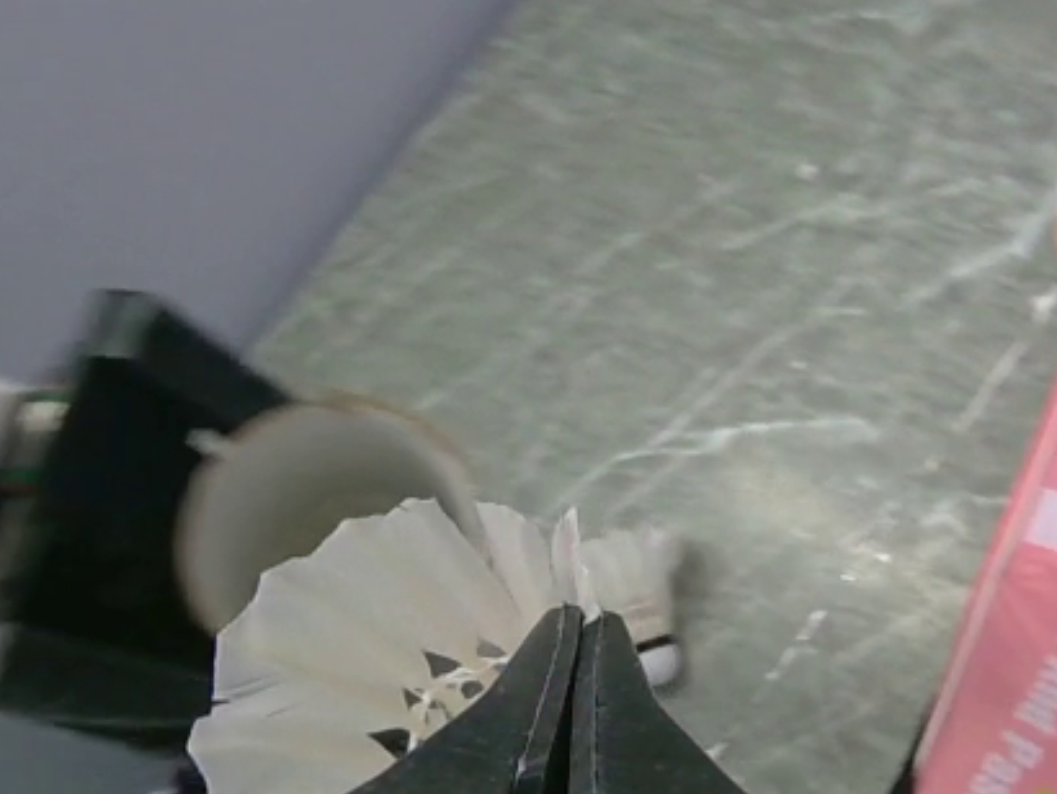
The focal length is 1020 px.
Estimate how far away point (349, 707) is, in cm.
15.2
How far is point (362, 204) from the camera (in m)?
0.85
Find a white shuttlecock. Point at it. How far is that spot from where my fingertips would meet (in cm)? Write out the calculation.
Where the fingertips would meet: pixel (583, 633), depth ≈ 14.9 cm
White shuttlecock: pixel (632, 565), depth ≈ 53.2 cm
Forward = object depth - fingertip depth = 53.2 - 14.9 = 38.3 cm
Right of the fingertips ≈ 1.2 cm
Down from the fingertips ≈ 1.2 cm
Total distance = √(forward² + right² + down²) = √(38.3² + 1.2² + 1.2²) = 38.3 cm
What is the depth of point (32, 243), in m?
0.69
